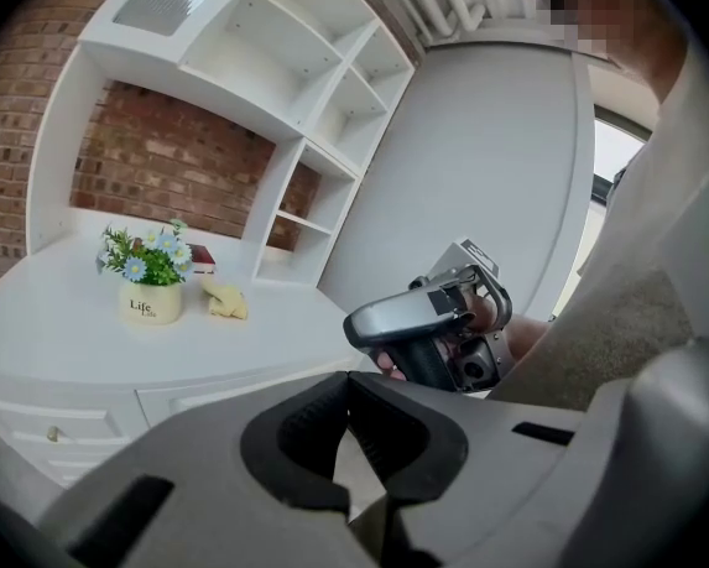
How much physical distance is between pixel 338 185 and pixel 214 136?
540 mm

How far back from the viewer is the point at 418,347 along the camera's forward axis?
0.15 m

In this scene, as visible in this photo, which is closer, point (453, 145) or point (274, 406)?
point (274, 406)

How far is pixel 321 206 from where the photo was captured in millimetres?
793

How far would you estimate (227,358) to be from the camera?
283 millimetres

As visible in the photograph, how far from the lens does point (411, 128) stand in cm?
85.2

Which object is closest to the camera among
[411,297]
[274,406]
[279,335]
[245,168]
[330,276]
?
[274,406]

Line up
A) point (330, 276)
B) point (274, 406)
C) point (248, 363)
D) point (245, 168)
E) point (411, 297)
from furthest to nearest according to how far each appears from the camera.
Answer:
point (330, 276)
point (245, 168)
point (248, 363)
point (411, 297)
point (274, 406)

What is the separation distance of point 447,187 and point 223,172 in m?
0.97

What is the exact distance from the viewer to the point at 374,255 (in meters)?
0.97

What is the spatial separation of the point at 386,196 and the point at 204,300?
92.5 cm

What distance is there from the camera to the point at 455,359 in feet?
0.50

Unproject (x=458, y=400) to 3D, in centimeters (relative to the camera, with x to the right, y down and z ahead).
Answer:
(4.4, 4.9, 6.6)

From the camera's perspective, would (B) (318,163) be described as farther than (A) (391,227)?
No

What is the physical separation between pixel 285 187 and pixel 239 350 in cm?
48.1

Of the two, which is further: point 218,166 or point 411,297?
point 218,166

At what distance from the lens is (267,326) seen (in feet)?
1.41

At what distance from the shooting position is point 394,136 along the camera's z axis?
2.982ft

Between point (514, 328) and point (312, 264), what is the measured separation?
0.74m

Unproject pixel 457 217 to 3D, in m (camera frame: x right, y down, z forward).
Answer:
(0.456, -0.294, 0.747)

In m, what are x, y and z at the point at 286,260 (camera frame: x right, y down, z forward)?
(-0.347, -0.120, 0.914)

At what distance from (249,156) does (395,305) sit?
867 millimetres

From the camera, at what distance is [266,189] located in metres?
0.59
